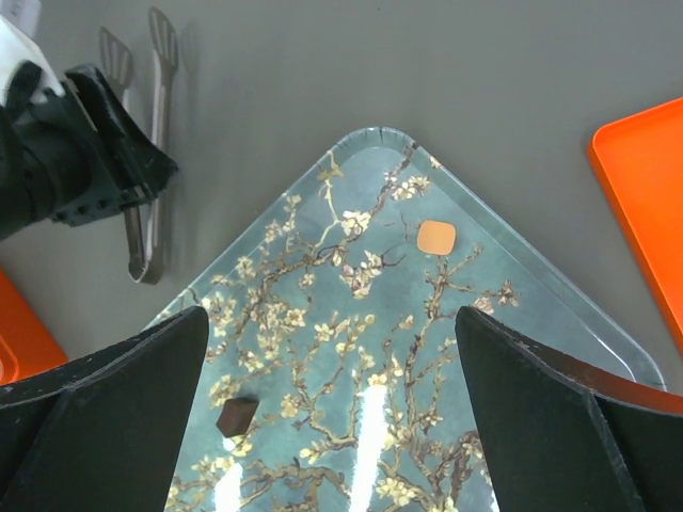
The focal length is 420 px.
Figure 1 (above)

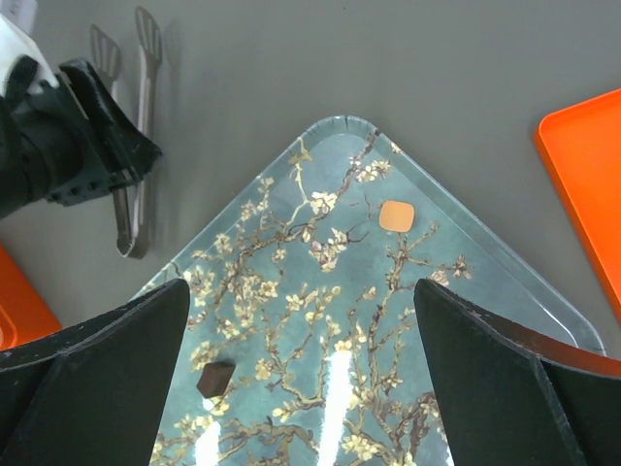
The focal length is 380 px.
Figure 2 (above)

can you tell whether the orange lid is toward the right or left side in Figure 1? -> right
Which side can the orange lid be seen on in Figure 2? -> right
